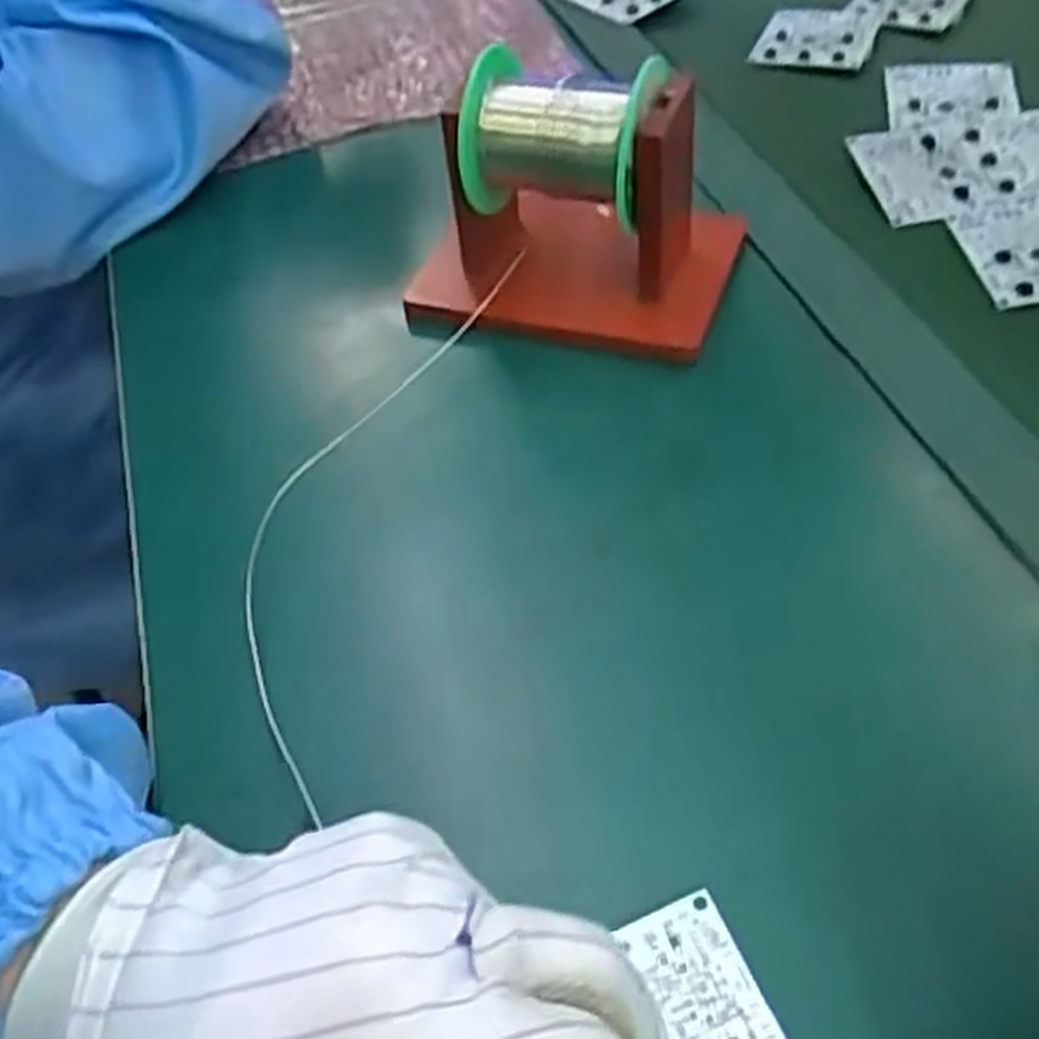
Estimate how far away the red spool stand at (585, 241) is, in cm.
44.2
